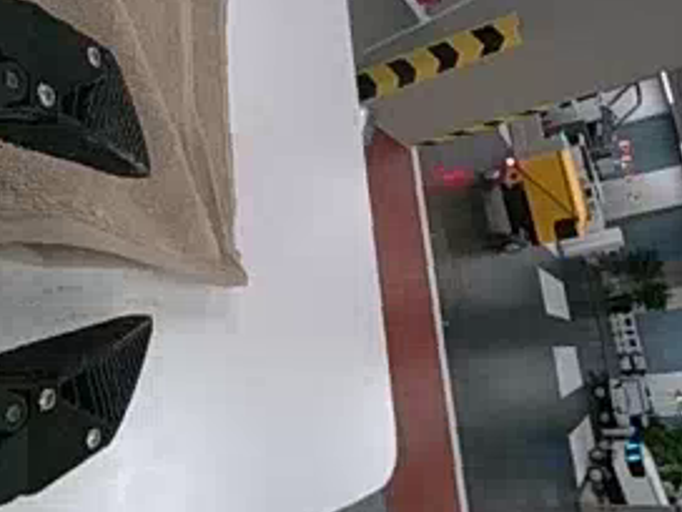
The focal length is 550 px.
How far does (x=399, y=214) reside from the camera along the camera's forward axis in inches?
116.57

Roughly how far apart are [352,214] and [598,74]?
2.386m

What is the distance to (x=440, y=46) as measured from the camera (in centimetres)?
221.7

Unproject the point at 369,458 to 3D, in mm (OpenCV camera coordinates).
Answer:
(23, 159, 433)

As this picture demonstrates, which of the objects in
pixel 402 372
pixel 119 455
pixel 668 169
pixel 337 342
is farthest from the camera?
pixel 668 169

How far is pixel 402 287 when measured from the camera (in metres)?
2.784

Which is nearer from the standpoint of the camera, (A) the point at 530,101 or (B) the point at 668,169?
(A) the point at 530,101

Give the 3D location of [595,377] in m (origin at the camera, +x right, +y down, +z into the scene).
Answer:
(4.082, 1.952, 8.735)

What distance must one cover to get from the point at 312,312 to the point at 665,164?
15078mm

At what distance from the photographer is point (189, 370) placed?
292 millimetres

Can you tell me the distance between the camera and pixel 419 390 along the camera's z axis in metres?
2.729

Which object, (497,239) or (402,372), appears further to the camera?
(497,239)

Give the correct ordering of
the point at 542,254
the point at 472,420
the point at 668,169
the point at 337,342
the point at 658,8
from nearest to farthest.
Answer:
the point at 337,342
the point at 658,8
the point at 472,420
the point at 542,254
the point at 668,169

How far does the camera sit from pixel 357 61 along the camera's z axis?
2.388 m

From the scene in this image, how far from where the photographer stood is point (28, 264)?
0.229 m

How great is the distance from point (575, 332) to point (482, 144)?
418.8 cm

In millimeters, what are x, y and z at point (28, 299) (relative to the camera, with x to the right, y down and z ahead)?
(-129, 18, 225)

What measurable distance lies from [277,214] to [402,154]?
2845mm

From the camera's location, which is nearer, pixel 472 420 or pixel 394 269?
pixel 394 269

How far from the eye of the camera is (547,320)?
6.232 metres

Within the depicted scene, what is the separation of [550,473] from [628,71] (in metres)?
3.697

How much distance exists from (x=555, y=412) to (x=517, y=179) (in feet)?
8.370

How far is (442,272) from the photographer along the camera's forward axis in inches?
134.61
